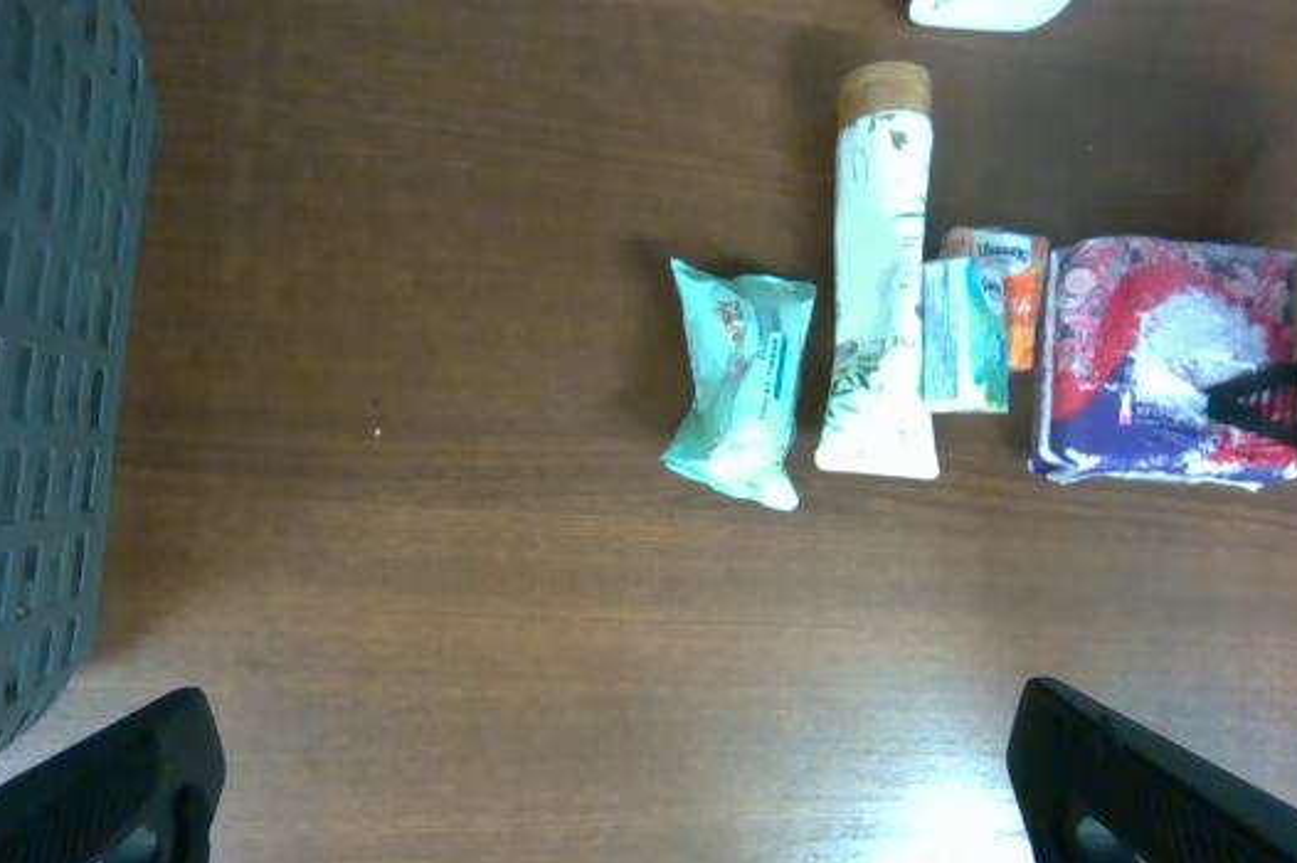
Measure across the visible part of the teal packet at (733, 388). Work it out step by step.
Actual size ~ 11.3 cm
Edges: (725, 495), (743, 276)
Apparent size = sqrt((743 - 725)**2 + (495 - 276)**2) = 220 px
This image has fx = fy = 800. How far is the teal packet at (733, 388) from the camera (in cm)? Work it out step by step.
Depth = focal length * actual size / apparent size = 800 * 11.3 / 220 = 41.1 cm
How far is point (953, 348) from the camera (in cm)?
38.6
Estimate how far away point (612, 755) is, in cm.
42.1
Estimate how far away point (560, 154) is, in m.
0.428
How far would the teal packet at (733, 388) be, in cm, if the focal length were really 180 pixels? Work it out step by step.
Depth = focal length * actual size / apparent size = 180 * 11.3 / 220 = 9.2 cm
